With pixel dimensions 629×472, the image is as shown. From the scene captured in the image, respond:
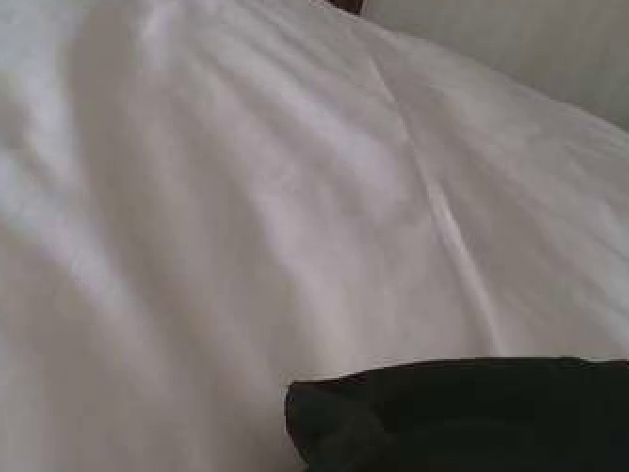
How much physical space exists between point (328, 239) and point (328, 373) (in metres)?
0.106

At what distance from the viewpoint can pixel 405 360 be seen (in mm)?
260

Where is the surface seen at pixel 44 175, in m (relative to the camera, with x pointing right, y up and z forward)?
(-0.104, 0.023, 0.287)

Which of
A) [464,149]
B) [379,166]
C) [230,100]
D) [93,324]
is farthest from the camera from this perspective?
[464,149]

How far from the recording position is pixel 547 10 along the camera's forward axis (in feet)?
10.529

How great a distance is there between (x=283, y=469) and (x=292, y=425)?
0.050 feet

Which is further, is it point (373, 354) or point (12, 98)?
point (12, 98)

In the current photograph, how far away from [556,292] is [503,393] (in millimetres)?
145

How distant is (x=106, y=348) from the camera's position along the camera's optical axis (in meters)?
0.210

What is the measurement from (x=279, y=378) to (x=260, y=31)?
53.3 cm

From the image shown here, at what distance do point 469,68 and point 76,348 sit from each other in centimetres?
95.8

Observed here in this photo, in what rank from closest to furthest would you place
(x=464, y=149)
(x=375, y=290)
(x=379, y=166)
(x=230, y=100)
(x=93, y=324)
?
(x=93, y=324) < (x=375, y=290) < (x=379, y=166) < (x=230, y=100) < (x=464, y=149)

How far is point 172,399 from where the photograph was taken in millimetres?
203

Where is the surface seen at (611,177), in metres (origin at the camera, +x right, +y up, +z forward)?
(0.282, 0.053, 0.727)

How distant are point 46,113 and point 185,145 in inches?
2.95

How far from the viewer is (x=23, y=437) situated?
0.168 m

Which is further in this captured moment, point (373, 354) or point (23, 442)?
point (373, 354)

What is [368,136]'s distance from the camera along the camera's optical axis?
1.646ft

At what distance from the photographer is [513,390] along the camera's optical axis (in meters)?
0.256

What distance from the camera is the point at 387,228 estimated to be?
1.217ft

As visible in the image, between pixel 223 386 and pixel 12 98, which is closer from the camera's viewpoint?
pixel 223 386

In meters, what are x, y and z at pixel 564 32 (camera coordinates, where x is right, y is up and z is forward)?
(1.039, 0.838, 3.248)

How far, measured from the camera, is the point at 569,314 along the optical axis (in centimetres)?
36.0
